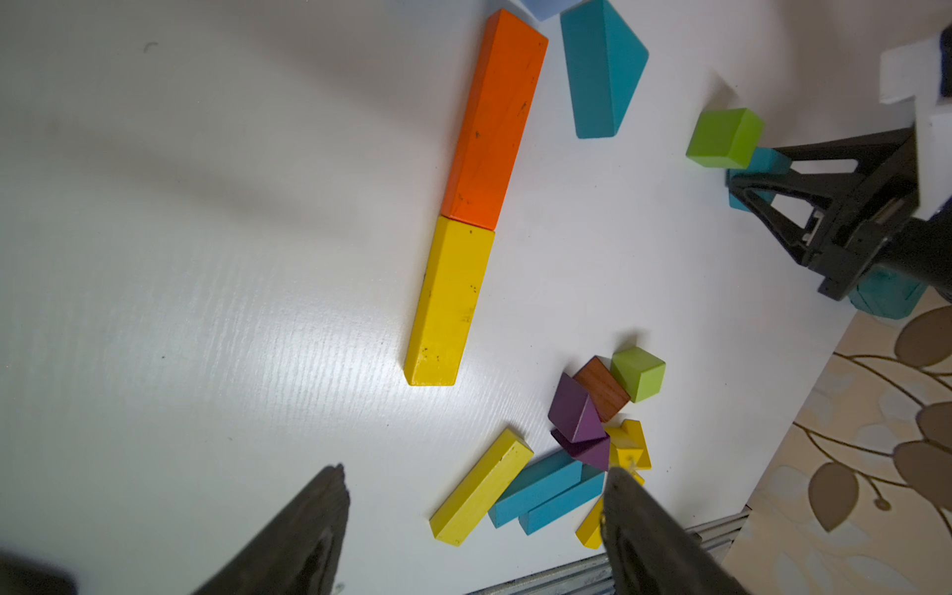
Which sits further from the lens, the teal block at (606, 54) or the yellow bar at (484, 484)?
The yellow bar, it's more distant.
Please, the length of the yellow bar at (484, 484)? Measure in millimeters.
Estimated 90 millimeters.
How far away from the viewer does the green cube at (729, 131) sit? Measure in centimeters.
The green cube at (729, 131) sits about 22.5 centimeters away.
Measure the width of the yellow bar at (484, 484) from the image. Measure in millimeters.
Maybe 31 millimeters.
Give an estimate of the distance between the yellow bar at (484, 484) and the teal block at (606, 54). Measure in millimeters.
Around 260 millimeters, point to point.
